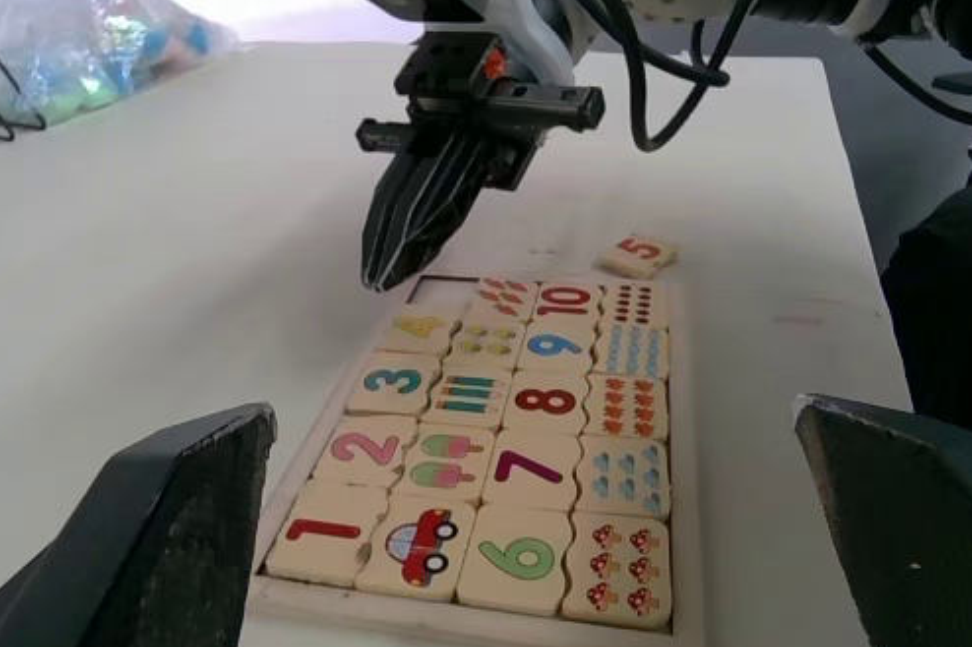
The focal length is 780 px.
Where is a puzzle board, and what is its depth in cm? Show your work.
Position in the image: (488, 488)
Edges: (309, 434), (695, 482)
Size in pixels = sqrt((695 - 309)**2 + (482 - 434)**2) = 389 px
Actual size ~ 13.0 cm
Distance = focal length * actual size / size in pixels = 780 * 13.0 / 389 = 26.1 cm
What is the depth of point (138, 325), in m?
0.341
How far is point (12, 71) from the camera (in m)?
0.589
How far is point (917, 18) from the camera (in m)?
0.318
